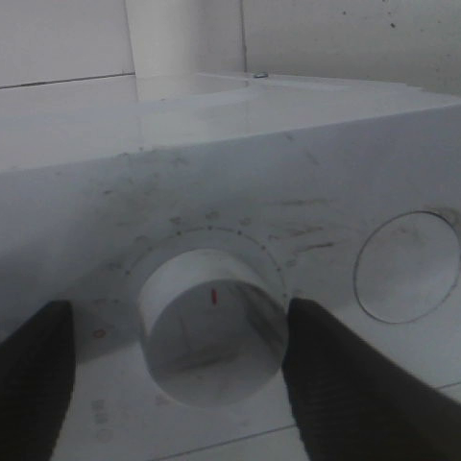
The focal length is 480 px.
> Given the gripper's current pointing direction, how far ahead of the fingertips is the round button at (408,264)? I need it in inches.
1.0 inches
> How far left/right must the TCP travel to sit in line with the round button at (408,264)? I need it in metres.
right 0.069 metres
